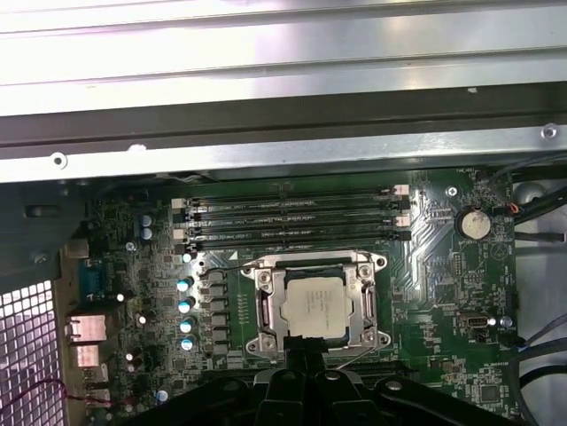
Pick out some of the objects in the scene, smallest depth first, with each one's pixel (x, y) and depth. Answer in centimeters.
1. black cable: [558, 345]; 20.5 cm
2. silver CPU processor: [331, 295]; 24.3 cm
3. green motherboard: [445, 296]; 25.1 cm
4. black cable: [539, 207]; 25.5 cm
5. black cable: [549, 172]; 26.2 cm
6. black cable: [538, 237]; 26.3 cm

